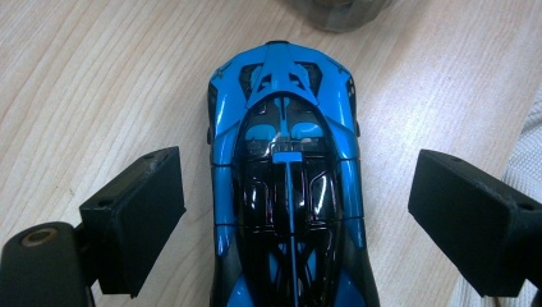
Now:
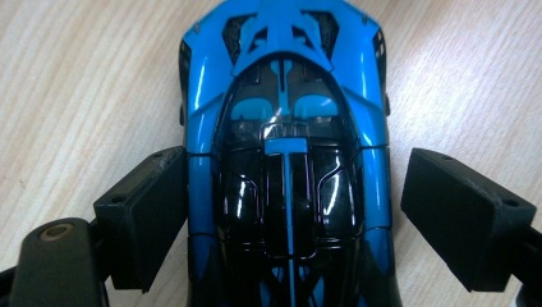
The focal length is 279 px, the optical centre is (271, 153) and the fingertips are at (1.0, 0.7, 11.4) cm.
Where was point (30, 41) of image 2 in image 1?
[81, 80]
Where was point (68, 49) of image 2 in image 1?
[112, 86]
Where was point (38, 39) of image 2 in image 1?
[89, 78]
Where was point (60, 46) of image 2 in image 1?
[106, 84]
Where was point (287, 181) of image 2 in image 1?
[289, 181]
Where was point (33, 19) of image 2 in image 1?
[85, 63]
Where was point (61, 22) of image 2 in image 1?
[108, 65]
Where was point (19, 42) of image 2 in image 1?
[73, 80]
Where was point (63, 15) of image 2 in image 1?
[109, 60]
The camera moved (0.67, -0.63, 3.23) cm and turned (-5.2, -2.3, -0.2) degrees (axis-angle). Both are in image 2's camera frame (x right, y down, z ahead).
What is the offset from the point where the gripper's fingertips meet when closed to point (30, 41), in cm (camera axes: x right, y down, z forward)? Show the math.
Match in image 1: (81, 80)
Lens distortion: small
Without the rotation = (81, 80) rotated by (5.2, 2.3, 0.2) degrees = (92, 54)
Shift in x = 92 - 30 = 62 px
Pixels from centre = 92 - 271 = -179 px
Depth = (focal length * move right - pixels from centre * move ahead) / shift = (279 * 0.67 - (-179) * 3.23) / 62 = (186.93 - (-578.17)) / 62 = 765.1 / 62 = 12.3 cm
Right of the camera: about -10.8 cm
Down from the camera: about -5.0 cm
From the fingertips = (right, down, depth) - fingertips = (-10.8, -5.0, 12.3) - (1.0, 0.7, 11.4) = (-11.8, -5.7, 0.9) cm
Between the fingers? no
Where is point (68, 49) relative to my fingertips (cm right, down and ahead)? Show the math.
Match in image 1: (112, 86)
Lens distortion: small
Without the rotation = (112, 86) rotated by (5.2, 2.3, 0.2) degrees = (123, 60)
Shift in x = 123 - 68 = 55 px
Pixels from centre = 123 - 271 = -148 px
Depth = (focal length * move right - pixels from centre * move ahead) / shift = (279 * 0.67 - (-148) * 3.23) / 55 = (186.93 - (-478.04)) / 55 = 664.97 / 55 = 12.1 cm
Right of the camera = (x - centre x) * depth / focal length = (68 - 271) * 12.1 / 279 = -8.8 cm
Down from the camera = (y - centre y) * depth / focal length = (49 - 153) * 12.1 / 279 = -4.5 cm
From the fingertips = (right, down, depth) - fingertips = (-8.8, -4.5, 12.1) - (1.0, 0.7, 11.4) = (-9.8, -5.2, 0.7) cm
Between the fingers? no
